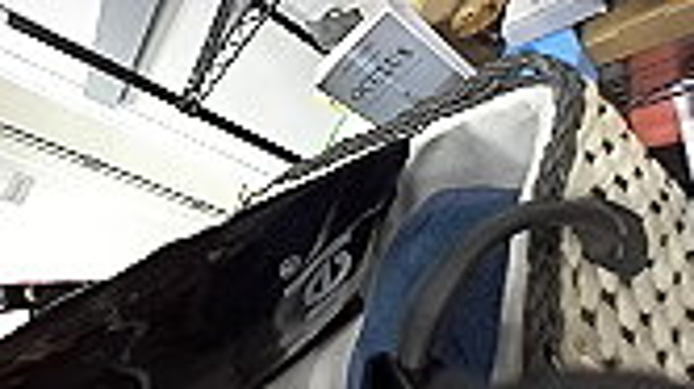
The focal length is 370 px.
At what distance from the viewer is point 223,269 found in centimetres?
21.5

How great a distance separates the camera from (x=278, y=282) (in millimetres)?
258

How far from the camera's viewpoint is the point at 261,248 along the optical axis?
0.750 ft

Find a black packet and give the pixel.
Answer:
[206, 299]

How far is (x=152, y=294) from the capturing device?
0.190m

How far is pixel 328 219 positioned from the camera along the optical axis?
10.09 inches
